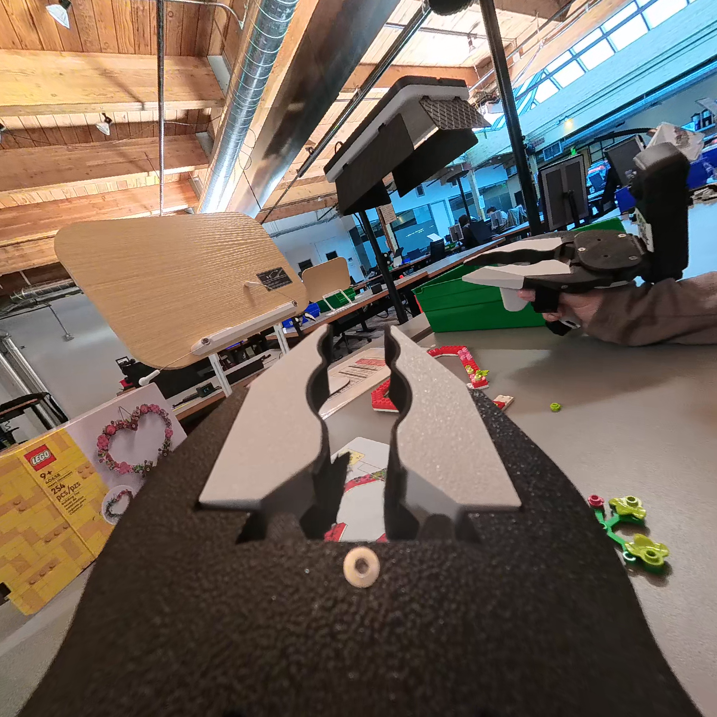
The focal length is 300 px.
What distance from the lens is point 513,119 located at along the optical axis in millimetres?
1334

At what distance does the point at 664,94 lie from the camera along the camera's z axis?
482.4 centimetres

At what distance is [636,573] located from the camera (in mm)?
141

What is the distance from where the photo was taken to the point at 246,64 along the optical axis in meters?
2.29

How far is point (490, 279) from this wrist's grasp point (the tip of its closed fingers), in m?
0.24

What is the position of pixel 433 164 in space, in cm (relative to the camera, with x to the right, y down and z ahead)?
(17.7, -45.8, 71.1)

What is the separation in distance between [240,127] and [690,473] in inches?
150.05

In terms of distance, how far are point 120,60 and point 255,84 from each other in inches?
51.25

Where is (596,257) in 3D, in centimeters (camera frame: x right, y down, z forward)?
(23.3, -9.9, 29.5)

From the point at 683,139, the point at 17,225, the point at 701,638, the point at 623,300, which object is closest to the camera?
the point at 701,638

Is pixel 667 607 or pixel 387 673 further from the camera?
pixel 667 607

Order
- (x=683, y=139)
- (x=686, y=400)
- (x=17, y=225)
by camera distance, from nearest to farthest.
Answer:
(x=686, y=400) → (x=683, y=139) → (x=17, y=225)

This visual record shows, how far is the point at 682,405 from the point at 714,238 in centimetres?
61.4

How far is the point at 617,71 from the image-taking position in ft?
16.25

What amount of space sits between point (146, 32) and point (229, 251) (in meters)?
3.60

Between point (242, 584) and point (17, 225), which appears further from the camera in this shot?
point (17, 225)

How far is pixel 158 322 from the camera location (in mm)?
418

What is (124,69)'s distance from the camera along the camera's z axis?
262.9cm

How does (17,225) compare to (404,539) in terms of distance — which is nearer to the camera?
(404,539)

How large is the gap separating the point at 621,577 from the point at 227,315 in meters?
0.52

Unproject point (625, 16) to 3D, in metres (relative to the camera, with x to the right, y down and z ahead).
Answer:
(4.178, -5.359, 4.710)

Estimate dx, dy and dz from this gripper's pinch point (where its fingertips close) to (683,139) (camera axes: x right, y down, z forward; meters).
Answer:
(1.504, -0.999, 1.238)

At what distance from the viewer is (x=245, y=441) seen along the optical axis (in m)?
0.08

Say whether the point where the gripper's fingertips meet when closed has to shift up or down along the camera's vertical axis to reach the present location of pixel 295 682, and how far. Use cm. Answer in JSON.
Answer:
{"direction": "down", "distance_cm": 5.7}

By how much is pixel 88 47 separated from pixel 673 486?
13.861 feet

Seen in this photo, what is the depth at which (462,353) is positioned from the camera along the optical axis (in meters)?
0.45

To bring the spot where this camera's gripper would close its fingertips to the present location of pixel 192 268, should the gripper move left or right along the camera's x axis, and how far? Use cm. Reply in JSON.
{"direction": "left", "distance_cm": 26.8}
